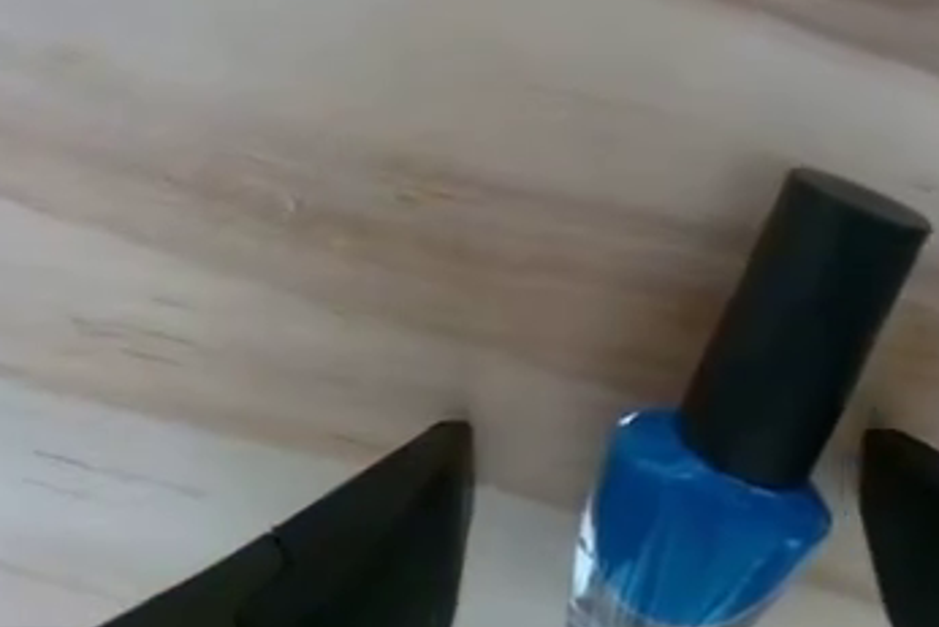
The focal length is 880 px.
> What distance lies between the blue nail polish bottle near [698, 533] and the tips of the gripper?
approx 0.017 m
